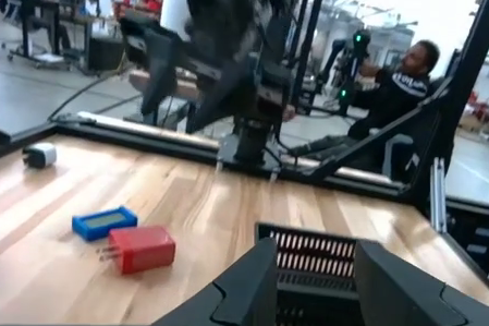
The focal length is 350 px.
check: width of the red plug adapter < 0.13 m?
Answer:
Yes
